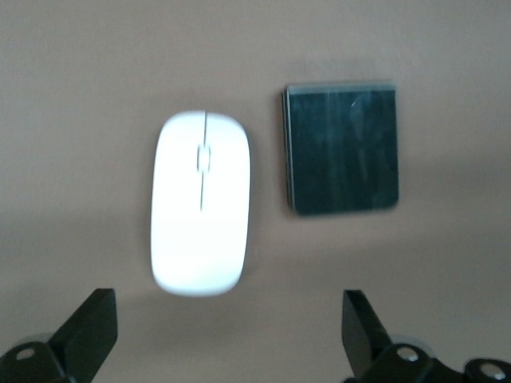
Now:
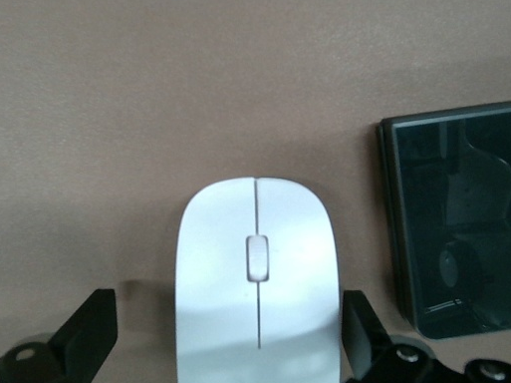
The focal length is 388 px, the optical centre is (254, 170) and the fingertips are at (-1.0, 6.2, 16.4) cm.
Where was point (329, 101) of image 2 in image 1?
[254, 72]
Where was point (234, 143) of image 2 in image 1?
[194, 93]
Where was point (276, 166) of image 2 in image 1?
[218, 107]
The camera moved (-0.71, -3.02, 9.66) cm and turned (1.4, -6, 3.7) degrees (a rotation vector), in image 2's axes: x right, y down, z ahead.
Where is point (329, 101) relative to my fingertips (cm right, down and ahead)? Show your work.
Same point in image 1: (254, 72)
Lens distortion: small
Without the rotation = (254, 72) rotated by (-1.4, 6, -3.7) degrees = (289, 80)
Disparity in x = 289 - 329 = -40 px
Pixels from centre = 289 - 254 = 35 px
Depth = (focal length * move right - pixels from centre * move ahead) / disparity = (388 * (-0.71) - 35 * 9.66) / (-40) = (-275.48 - 338.1) / (-40) = -613.58 / (-40) = 15.3 cm
Right of the camera = (x - centre x) * depth / focal length = (329 - 254) * 15.3 / 388 = 3.0 cm
Down from the camera = (y - centre y) * depth / focal length = (101 - 170) * 15.3 / 388 = -2.7 cm
From the fingertips = (right, down, depth) - fingertips = (3.0, -2.7, 15.3) - (-1.0, 6.2, 16.4) = (4.0, -8.9, -1.1) cm
Is that point where the fingertips would close? no
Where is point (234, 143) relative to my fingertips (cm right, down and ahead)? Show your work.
Same point in image 1: (194, 93)
Lens distortion: small
Without the rotation = (194, 93) rotated by (-1.4, 6, -3.7) degrees = (231, 106)
Disparity in y = 106 - 143 = -37 px
Pixels from centre = 106 - 170 = -64 px
Depth = (focal length * move down - pixels from centre * move ahead) / disparity = (388 * (-3.02) - (-64) * 9.66) / (-37) = (-1171.76 - (-618.24)) / (-37) = -553.52 / (-37) = 15.0 cm
Right of the camera = (x - centre x) * depth / focal length = (234 - 254) * 15.0 / 388 = -0.8 cm
Down from the camera = (y - centre y) * depth / focal length = (143 - 170) * 15.0 / 388 = -1.0 cm
From the fingertips = (right, down, depth) - fingertips = (-0.8, -1.0, 15.0) - (-1.0, 6.2, 16.4) = (0.2, -7.2, -1.4) cm
Is that point where the fingertips would close? no
